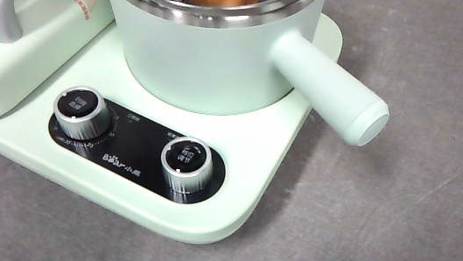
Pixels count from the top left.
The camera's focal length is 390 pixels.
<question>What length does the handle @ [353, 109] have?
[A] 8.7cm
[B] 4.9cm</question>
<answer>[A] 8.7cm</answer>
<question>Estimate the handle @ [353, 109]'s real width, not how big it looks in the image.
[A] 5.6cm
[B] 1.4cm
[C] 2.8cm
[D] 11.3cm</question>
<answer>[C] 2.8cm</answer>
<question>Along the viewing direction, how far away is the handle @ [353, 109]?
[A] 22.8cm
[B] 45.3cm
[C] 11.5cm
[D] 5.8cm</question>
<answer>[A] 22.8cm</answer>
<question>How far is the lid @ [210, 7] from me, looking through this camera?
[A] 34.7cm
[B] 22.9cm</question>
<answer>[B] 22.9cm</answer>
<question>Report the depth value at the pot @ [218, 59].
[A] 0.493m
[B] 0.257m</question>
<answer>[B] 0.257m</answer>
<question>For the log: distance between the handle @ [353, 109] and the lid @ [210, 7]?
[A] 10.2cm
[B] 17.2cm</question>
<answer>[A] 10.2cm</answer>
